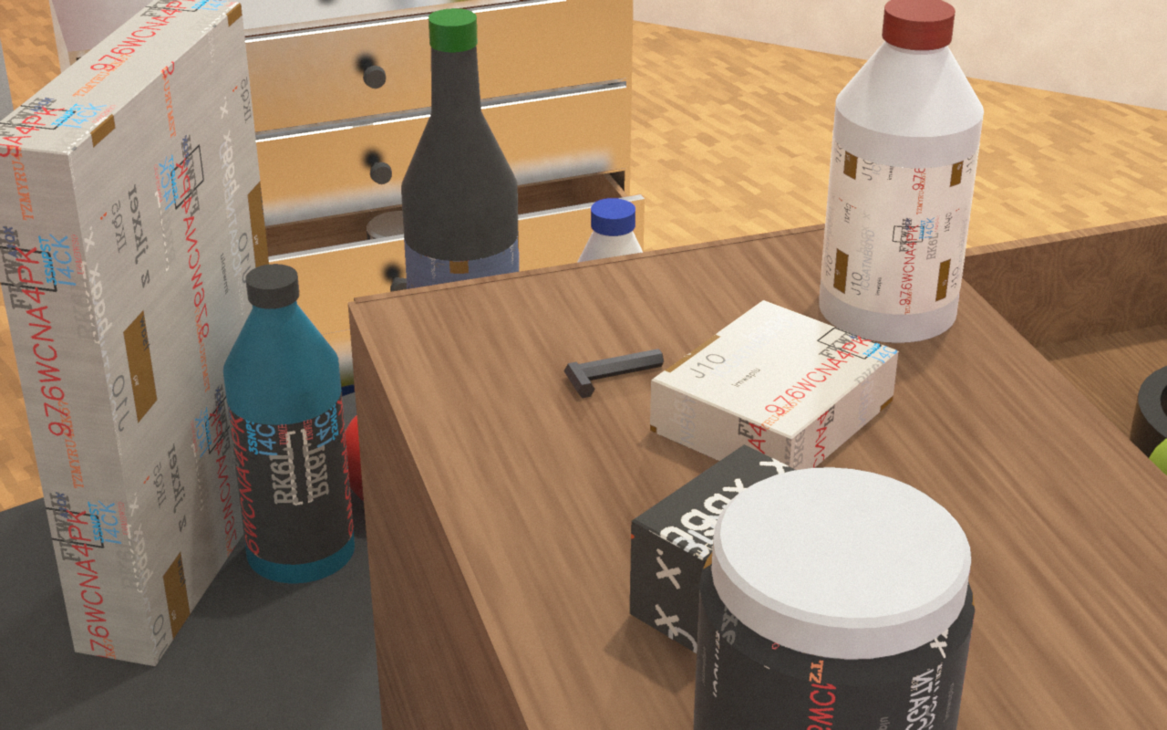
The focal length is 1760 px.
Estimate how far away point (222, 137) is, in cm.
102.5
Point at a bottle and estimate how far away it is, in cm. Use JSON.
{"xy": [901, 182], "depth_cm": 76.2}
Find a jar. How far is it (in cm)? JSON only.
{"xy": [833, 608], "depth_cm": 48.4}
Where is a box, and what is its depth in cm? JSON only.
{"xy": [773, 389], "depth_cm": 72.2}
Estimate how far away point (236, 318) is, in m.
1.08
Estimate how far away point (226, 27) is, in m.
1.01
